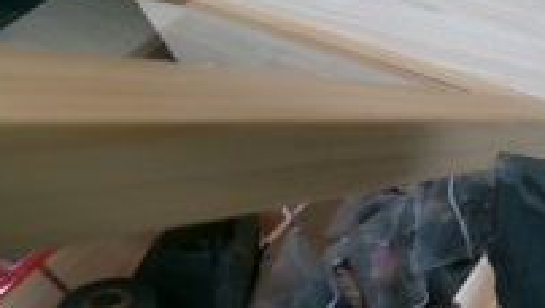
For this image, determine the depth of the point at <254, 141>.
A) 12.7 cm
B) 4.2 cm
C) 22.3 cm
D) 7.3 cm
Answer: D)
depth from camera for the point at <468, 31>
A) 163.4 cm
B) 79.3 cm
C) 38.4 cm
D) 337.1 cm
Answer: C)
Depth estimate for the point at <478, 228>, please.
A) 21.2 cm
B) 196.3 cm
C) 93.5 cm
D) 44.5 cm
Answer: A)
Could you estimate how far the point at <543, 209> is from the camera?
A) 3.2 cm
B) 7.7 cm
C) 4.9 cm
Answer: B)
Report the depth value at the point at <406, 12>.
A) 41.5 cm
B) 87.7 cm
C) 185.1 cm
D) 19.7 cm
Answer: A)
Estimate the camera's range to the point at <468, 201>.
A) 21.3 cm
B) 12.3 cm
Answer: A)
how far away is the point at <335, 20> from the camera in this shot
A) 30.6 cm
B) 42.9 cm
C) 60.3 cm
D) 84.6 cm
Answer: B)
